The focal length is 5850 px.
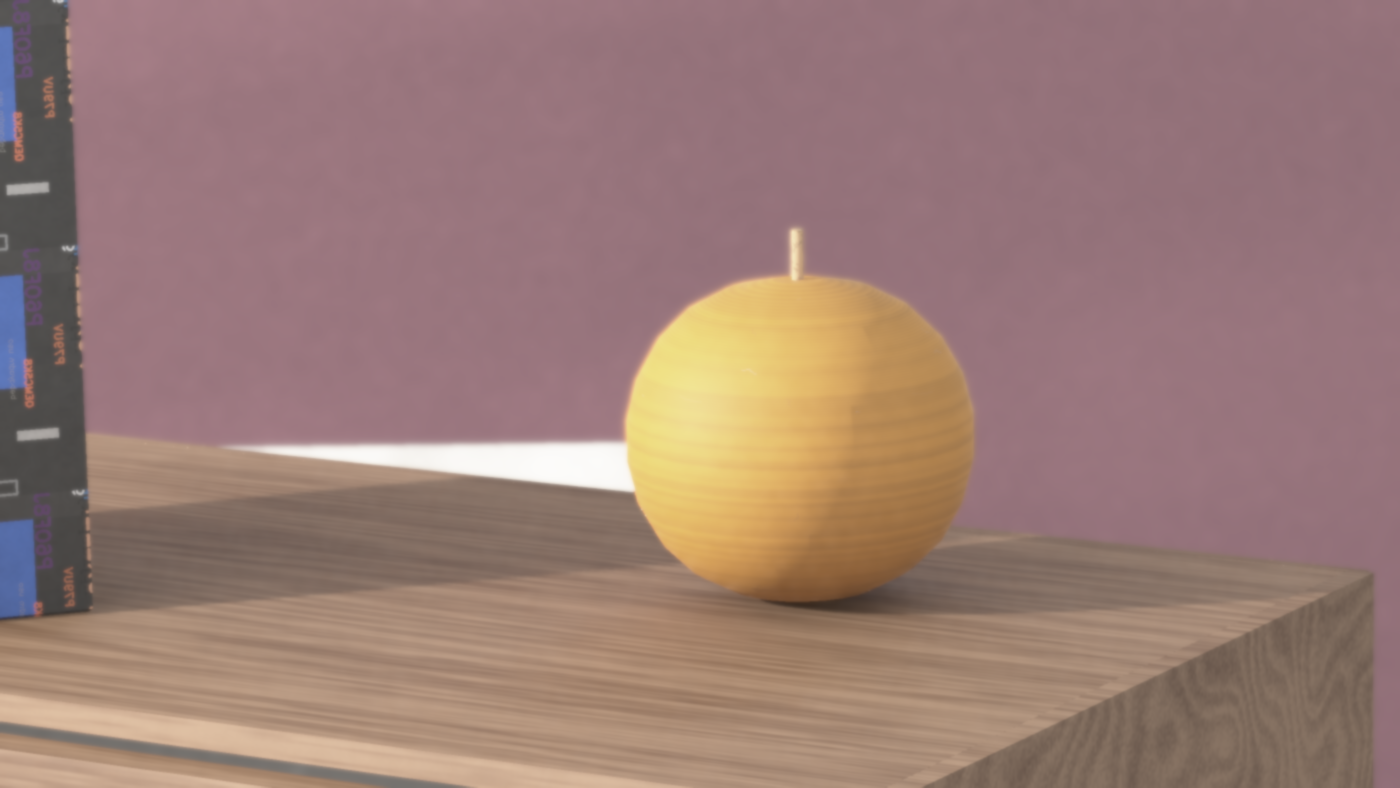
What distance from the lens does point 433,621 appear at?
1178mm

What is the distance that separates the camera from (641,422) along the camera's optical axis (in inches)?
46.26

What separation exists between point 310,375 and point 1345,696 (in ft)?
11.02

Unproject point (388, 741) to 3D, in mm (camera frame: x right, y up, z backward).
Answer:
(-58, -64, -1084)

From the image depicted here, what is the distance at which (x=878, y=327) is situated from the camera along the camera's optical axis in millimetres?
1167

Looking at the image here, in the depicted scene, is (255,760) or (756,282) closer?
(756,282)

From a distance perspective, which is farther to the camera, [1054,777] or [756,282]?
[756,282]

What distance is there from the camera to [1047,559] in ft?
4.01

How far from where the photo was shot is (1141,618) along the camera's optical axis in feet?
3.83

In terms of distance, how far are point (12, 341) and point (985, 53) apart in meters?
3.84

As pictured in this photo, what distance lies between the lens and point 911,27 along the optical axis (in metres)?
4.92

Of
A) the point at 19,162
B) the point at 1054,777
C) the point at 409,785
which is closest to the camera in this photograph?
the point at 1054,777

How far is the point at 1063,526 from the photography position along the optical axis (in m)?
5.13

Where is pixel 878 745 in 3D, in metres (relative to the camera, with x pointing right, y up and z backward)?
(0.033, -0.064, -1.074)

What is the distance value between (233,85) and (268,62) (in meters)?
0.04

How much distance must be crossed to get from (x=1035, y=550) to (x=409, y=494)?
0.498 ft

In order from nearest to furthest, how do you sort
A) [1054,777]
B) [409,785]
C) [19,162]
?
1. [1054,777]
2. [19,162]
3. [409,785]

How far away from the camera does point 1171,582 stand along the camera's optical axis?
1.20 meters

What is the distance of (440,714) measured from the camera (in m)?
1.10

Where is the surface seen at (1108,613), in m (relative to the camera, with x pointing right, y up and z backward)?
(0.082, -0.044, -1.174)

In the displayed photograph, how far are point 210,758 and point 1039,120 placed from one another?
371.7 cm

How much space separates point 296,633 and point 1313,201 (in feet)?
13.71

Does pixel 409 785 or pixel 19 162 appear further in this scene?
pixel 409 785
